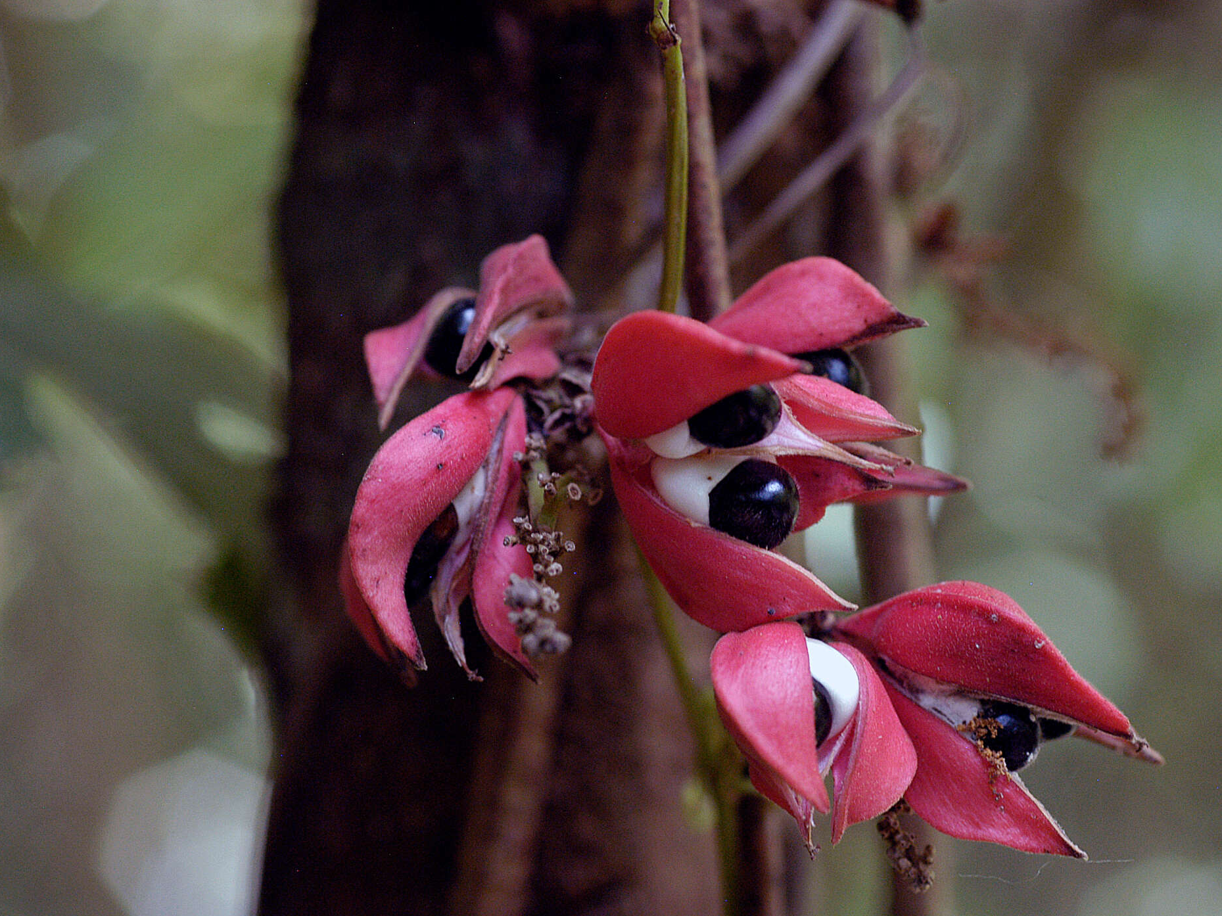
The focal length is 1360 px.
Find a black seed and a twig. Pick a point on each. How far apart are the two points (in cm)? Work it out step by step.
Black seed: at (429, 554), depth ≈ 12.1 cm
Twig: at (832, 155), depth ≈ 18.7 cm
Gap in the image plane ≈ 6.6 cm
Depth gap = 18.7 - 12.1 = 6.6 cm
Distance = sqrt(gap in the image plane^2 + depth gap^2) = sqrt(6.6^2 + 6.6^2) = 9.3 cm
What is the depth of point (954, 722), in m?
0.119
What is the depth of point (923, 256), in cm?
24.2
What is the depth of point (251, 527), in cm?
20.7
